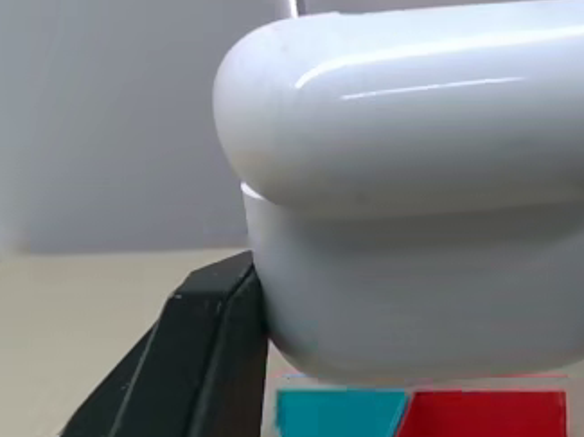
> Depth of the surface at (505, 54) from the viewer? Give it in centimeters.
Approximately 7.1 cm.
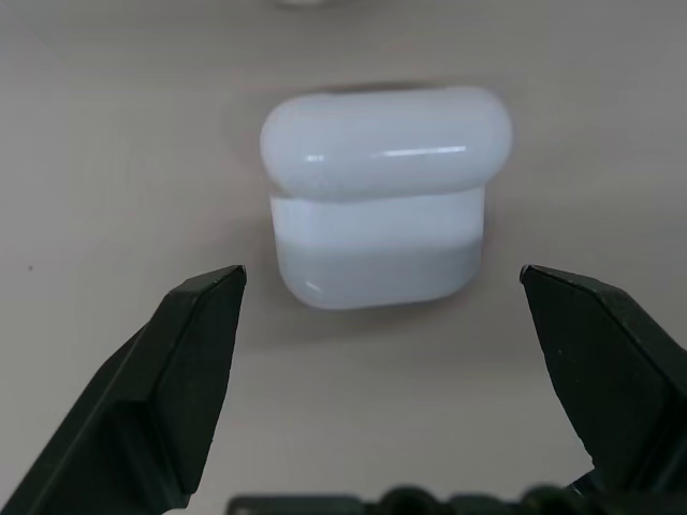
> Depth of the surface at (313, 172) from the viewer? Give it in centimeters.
Approximately 8.5 cm.
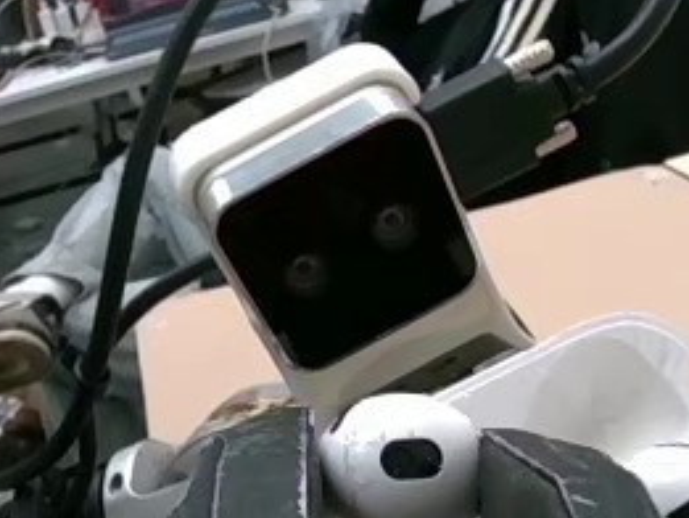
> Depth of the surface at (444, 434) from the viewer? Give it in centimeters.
Approximately 10.0 cm.
